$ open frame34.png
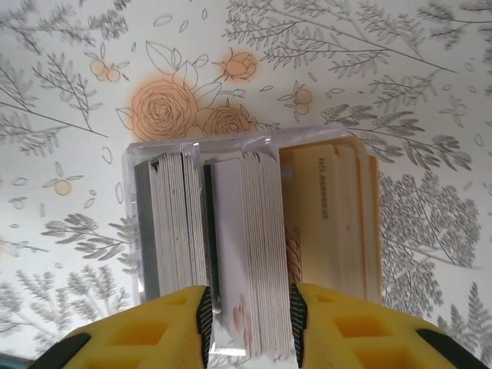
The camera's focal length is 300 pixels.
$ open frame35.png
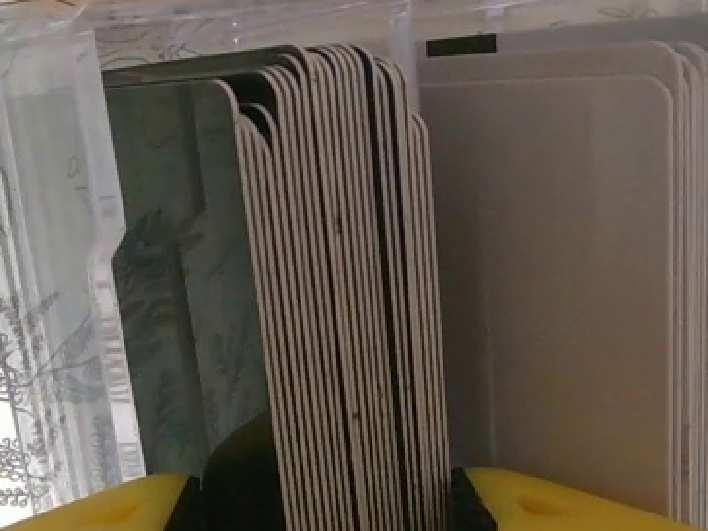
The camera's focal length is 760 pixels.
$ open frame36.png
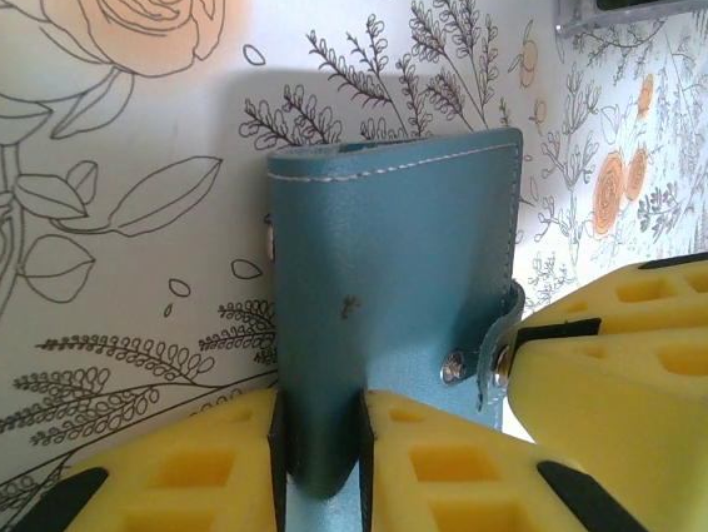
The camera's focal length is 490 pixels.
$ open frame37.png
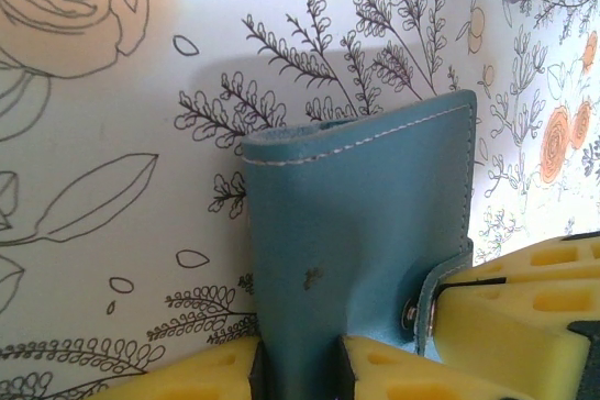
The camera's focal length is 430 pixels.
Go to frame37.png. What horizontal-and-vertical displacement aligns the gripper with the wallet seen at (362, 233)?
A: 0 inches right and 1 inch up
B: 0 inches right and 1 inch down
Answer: A: 0 inches right and 1 inch up
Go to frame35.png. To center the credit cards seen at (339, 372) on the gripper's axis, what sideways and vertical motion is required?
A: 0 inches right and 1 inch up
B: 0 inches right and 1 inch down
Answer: A: 0 inches right and 1 inch up
